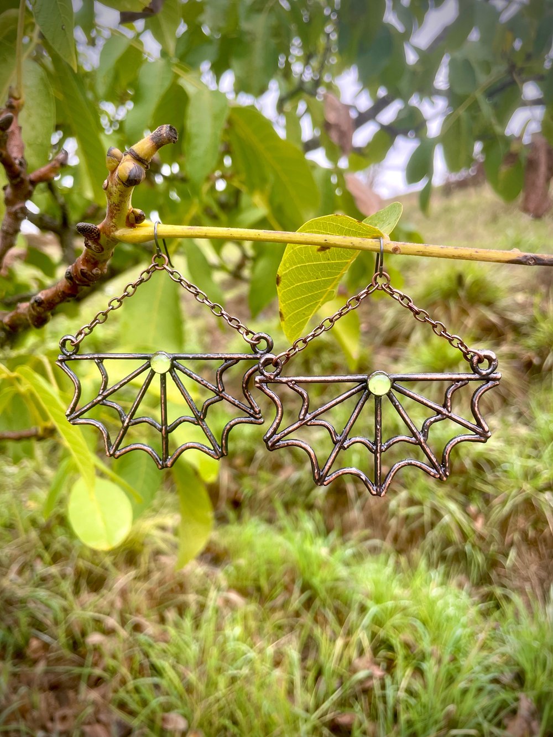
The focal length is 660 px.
The distance from the camera to the spiderweb earring at pixel <377, 407> comes out to 152 mm.
The yellow-green leaf at pixel <61, 422> appears at a camera distance of 167 mm.
The point at <93, 238> lies at roughly 145 mm from the camera.
Looking through the camera, the wire hanging loop at pixel <158, 248> is about 151 mm away.
In camera coordinates, the point at <39, 102> has a depth of 177 mm.
The distance from the camera to the point at <2, 66> comes out to 175 mm.
